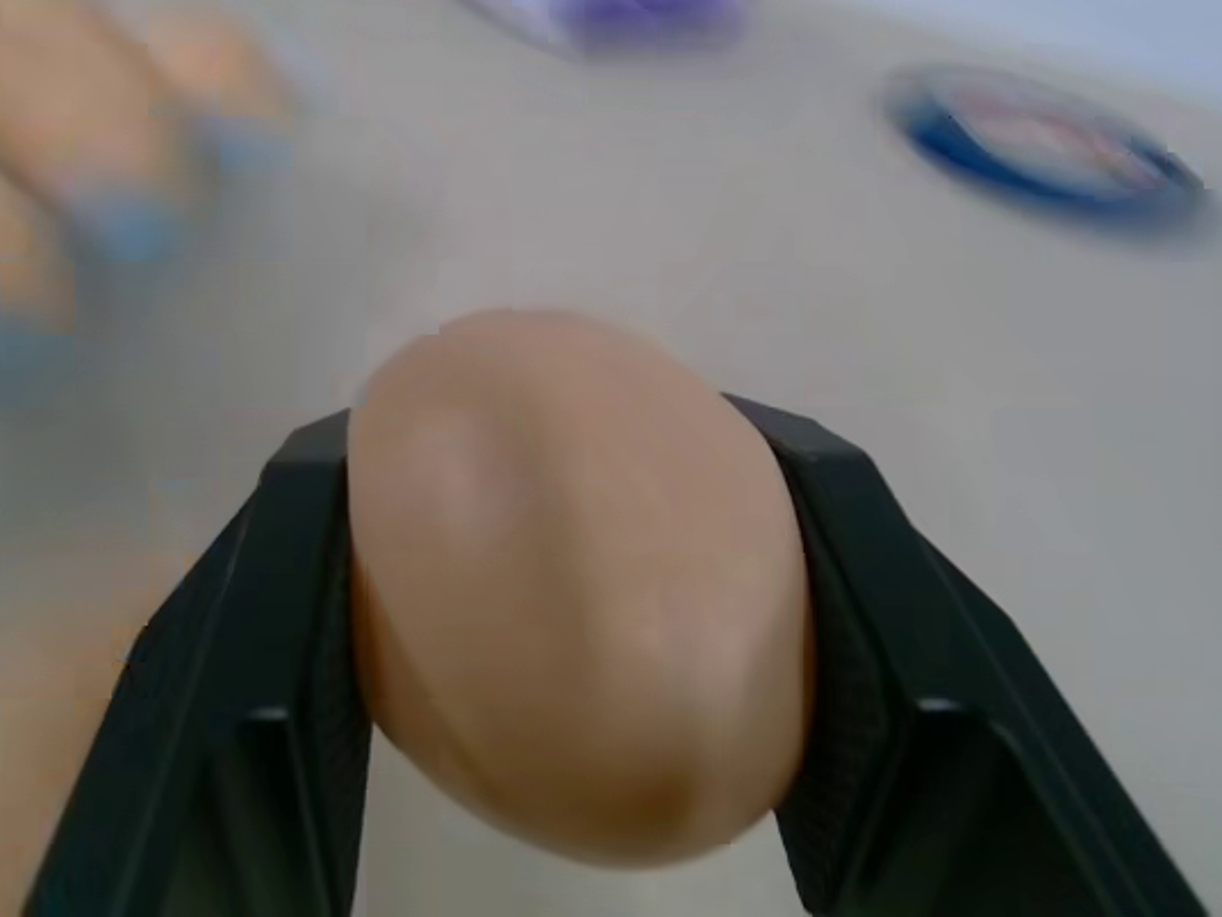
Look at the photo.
- Before I do anything, I need to know how wide the tan-orange egg located at 567,613 is. No need to be exact.
- 34mm.
- Looking at this photo, what's the depth of the tan-orange egg located at 567,613?
[A] 61mm
[B] 86mm
- A
